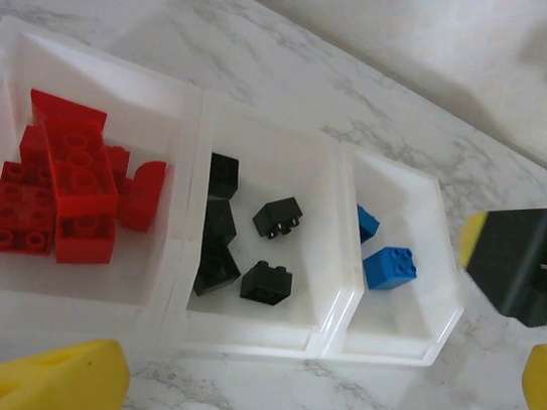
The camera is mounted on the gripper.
the containers near column 350, row 243 lateral displacement = right 2 cm
the containers near column 350, row 243 distance from lens = 31 cm
